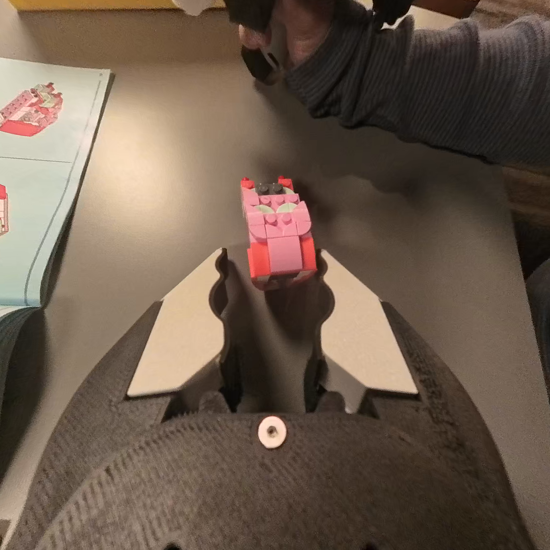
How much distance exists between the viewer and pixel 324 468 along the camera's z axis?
45 millimetres

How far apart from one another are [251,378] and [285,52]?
244 millimetres

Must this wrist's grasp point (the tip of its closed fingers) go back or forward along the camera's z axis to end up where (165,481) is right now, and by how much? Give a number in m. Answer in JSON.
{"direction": "back", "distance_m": 0.109}

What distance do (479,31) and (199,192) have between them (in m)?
0.240

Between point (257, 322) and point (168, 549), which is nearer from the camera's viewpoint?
point (168, 549)

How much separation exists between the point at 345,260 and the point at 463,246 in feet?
0.334

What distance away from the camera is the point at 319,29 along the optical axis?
163mm

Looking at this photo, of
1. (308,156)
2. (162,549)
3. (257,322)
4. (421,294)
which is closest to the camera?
(162,549)

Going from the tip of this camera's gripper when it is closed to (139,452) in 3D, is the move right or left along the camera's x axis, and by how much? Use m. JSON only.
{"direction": "left", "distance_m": 0.028}

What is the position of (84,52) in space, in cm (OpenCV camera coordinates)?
(-16.2, -19.0, 19.7)

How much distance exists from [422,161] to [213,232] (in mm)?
197

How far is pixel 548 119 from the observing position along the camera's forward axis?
0.573 ft

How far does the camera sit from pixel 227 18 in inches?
9.26

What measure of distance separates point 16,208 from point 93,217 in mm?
44

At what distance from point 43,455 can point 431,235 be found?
0.273m

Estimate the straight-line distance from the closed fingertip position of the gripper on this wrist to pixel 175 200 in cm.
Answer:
8.2

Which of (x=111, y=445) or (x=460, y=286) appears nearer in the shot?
(x=111, y=445)

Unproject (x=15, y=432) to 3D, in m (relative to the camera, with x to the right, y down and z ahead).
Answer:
(-0.127, 0.077, 0.113)

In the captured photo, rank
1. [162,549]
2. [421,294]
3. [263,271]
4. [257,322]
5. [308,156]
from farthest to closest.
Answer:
[308,156], [421,294], [257,322], [263,271], [162,549]

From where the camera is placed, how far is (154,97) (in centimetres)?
19.1

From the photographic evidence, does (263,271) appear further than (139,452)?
Yes

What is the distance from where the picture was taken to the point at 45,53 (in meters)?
0.191

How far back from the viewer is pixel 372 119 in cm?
20.3

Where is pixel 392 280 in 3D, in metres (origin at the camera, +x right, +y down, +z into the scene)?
(0.085, 0.004, 0.167)

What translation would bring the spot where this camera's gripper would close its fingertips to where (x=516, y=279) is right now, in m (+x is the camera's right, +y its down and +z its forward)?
(0.189, 0.019, 0.028)

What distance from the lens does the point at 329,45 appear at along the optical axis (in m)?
0.167

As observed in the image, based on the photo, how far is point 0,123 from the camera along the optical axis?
0.540ft
